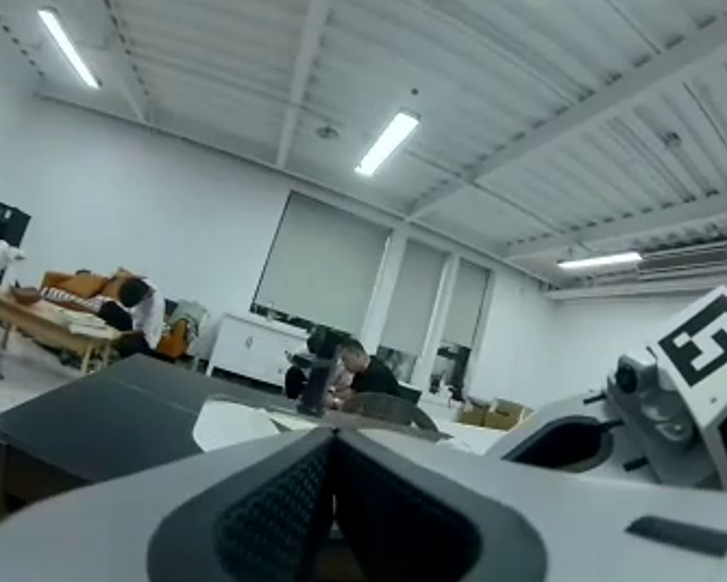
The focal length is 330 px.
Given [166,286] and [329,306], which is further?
[329,306]

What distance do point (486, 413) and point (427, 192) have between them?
9.786 feet

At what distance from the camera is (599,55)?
60.64 inches

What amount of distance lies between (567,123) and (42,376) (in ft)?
13.370

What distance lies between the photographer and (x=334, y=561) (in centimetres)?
27.5

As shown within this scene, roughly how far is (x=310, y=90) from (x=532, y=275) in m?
4.429

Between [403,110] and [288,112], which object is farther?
[288,112]

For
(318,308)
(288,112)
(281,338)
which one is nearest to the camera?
(288,112)

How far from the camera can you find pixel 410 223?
15.220 feet

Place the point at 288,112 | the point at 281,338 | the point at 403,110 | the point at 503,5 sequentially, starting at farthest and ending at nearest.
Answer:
the point at 281,338 > the point at 288,112 > the point at 403,110 > the point at 503,5

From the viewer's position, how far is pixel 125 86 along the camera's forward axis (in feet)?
8.518

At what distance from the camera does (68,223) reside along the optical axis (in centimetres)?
311.7

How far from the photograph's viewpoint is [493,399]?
4468mm

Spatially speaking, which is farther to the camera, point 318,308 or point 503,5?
point 318,308

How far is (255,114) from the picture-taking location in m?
3.163

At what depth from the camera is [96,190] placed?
324.4 cm

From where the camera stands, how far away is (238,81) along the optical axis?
2.645 metres

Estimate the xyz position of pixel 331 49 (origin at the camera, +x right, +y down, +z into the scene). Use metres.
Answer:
(-0.197, -1.815, 2.098)

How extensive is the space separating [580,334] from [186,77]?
6.255 metres

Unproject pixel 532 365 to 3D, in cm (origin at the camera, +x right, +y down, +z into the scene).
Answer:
(279.1, 123.0, 517.8)

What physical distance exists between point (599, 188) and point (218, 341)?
4230 millimetres

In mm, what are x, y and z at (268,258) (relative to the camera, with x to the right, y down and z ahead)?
(-1209, -416, 4065)

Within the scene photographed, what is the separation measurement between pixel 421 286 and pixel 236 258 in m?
2.601
